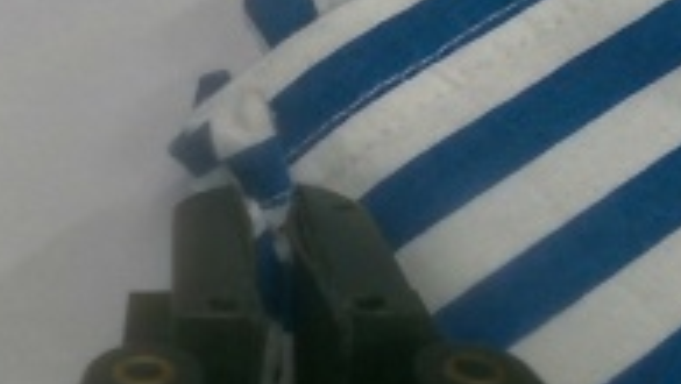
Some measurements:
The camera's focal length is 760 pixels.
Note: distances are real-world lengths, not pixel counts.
> how far point x=249, y=151 from point x=1, y=242
Roughly is fine.
about 42 mm
> What depth does the camera see point x=249, y=151 at? Roughly is fine.
about 94 mm
> Estimate the distance between the camera and point x=141, y=61. Roughly is fine.
about 125 mm
> Does point x=155, y=200 sit beyond the 70 mm mark from the camera?
yes
> Judging from the image, how far is point x=288, y=176 from point x=82, y=78? Roughly is fine.
about 47 mm
